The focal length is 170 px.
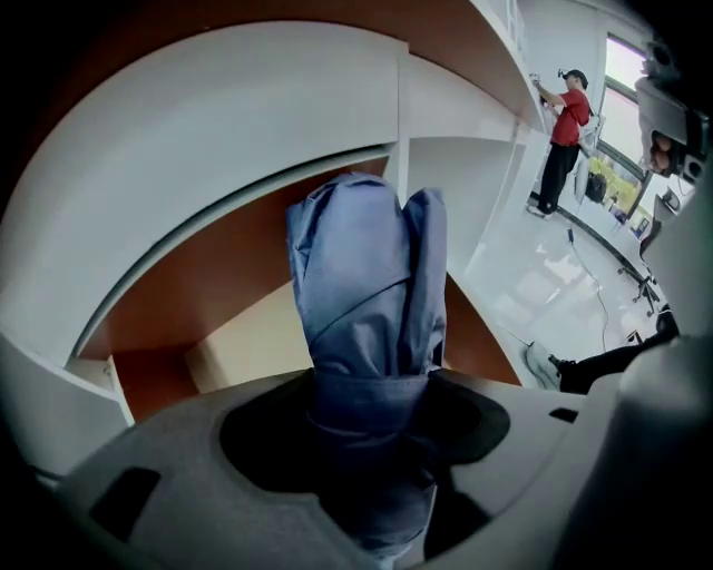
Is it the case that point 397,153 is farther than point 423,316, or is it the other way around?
point 397,153

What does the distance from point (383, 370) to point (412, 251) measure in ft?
0.236

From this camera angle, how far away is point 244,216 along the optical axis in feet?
0.300

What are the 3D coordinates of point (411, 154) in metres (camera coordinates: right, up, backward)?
(0.052, 0.135, -0.144)

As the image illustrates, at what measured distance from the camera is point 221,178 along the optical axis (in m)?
0.062

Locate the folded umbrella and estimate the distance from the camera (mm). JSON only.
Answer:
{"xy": [368, 300], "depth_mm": 90}

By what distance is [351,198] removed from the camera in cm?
10.1

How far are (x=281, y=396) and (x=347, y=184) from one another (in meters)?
0.132

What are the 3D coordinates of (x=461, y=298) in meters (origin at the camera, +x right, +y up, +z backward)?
(0.089, -0.012, -0.136)

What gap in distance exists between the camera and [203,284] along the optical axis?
106mm

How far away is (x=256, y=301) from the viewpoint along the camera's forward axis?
17.7 cm

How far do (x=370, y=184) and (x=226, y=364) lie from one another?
0.233 meters

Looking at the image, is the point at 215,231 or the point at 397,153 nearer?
the point at 215,231

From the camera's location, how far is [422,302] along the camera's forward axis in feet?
0.295

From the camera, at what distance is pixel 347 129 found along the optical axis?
3.33 inches

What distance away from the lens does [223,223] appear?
0.274 ft

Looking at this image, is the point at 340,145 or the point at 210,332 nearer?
the point at 340,145

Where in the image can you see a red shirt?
[565, 124]

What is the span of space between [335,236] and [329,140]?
0.203 feet
